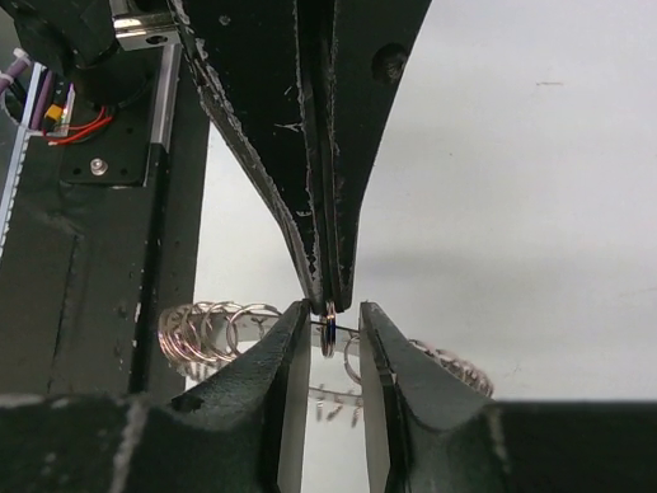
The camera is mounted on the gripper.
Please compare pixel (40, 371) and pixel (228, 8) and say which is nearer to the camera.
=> Pixel (228, 8)
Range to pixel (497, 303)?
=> About 39.8 centimetres
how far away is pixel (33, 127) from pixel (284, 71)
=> About 44.0 centimetres
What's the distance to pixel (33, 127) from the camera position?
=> About 44.9 centimetres
